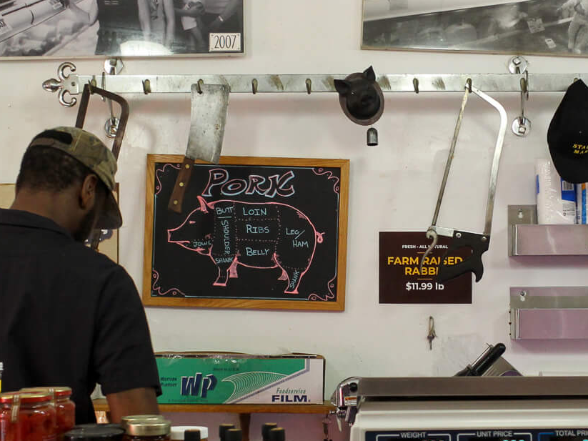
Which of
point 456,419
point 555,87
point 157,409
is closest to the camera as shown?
point 456,419

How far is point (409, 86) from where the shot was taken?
3844 millimetres

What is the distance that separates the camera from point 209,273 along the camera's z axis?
159 inches

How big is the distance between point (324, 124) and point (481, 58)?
654 millimetres

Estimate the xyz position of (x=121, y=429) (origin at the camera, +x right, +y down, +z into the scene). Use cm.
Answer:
(-25, 31, 165)

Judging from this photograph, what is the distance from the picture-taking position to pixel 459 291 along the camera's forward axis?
393cm

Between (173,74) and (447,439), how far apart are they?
2758mm

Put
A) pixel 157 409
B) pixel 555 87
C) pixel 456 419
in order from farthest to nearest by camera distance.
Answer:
pixel 555 87, pixel 157 409, pixel 456 419

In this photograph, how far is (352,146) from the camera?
4.03m

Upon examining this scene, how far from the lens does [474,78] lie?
3.79 meters

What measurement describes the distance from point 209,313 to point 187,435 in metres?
2.42

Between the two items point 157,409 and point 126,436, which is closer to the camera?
point 126,436

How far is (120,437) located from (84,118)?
8.34 ft

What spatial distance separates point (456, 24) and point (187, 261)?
1360 mm

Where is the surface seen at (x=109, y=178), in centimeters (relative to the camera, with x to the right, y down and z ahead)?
(-45, -11, 270)

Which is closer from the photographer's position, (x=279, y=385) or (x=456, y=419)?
(x=456, y=419)

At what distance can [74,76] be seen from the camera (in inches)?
160

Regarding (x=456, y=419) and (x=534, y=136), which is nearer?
(x=456, y=419)

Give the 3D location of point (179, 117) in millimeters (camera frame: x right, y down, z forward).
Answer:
(-432, -399, 4110)

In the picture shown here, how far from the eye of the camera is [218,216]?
4035mm

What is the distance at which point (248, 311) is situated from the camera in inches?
158

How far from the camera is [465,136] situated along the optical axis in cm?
397

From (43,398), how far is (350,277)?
2.42 meters
